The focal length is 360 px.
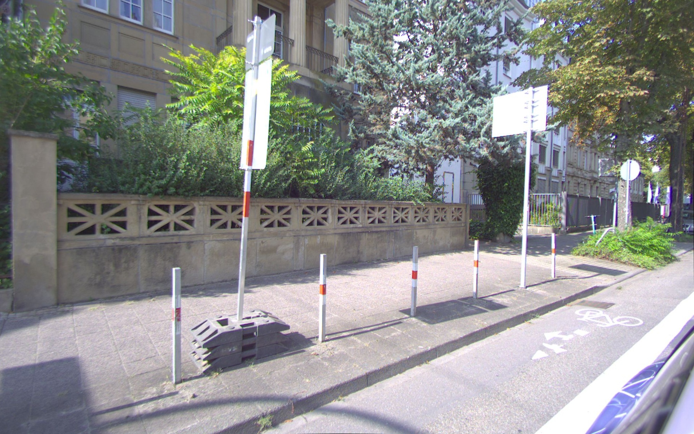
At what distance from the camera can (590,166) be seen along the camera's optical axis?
42951 mm

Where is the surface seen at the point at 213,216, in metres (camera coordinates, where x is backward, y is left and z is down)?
(-5.87, 2.11, 0.06)

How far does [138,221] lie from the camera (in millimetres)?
5123

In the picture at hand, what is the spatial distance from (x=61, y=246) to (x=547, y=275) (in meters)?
8.32

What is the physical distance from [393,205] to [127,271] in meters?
5.82

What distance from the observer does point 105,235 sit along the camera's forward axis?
4.84 meters

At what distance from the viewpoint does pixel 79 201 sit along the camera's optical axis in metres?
4.64

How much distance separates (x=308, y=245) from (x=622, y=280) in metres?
6.89

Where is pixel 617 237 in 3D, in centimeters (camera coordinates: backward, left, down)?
(-1088, -834, 70)

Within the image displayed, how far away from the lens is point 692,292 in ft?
21.9

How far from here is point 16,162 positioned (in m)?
4.16

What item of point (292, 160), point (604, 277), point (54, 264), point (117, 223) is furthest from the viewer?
point (604, 277)

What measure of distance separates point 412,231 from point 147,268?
20.8ft

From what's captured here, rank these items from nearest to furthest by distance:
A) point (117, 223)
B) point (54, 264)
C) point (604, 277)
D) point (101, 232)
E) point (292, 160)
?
point (54, 264) < point (101, 232) < point (117, 223) < point (292, 160) < point (604, 277)

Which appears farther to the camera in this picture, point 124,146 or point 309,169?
point 309,169

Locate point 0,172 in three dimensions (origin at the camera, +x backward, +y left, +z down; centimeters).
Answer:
(-419, 400, -45)

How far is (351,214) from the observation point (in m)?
7.94

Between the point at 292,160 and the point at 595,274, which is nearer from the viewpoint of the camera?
the point at 292,160

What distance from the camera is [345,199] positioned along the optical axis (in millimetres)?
8828

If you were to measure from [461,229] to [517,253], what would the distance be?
1.74m

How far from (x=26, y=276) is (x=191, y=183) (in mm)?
2212

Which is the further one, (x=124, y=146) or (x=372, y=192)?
(x=372, y=192)

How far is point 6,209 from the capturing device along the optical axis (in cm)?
432
